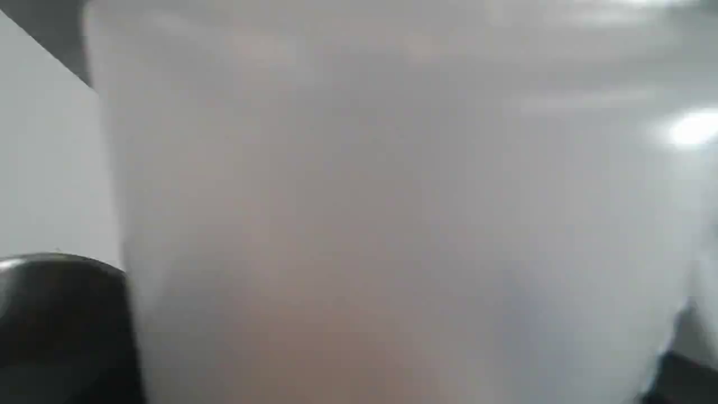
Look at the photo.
- distance from camera to the spot at (26, 95): 439 millimeters.
- the spot at (97, 184) depth (from camera): 416 millimeters.
- range to the spot at (61, 202): 384 millimeters.
- depth diff the spot at (73, 154) - the spot at (31, 226): 70 millimeters.
- sensor-to-spot at (104, 223) distance: 391 millimeters.
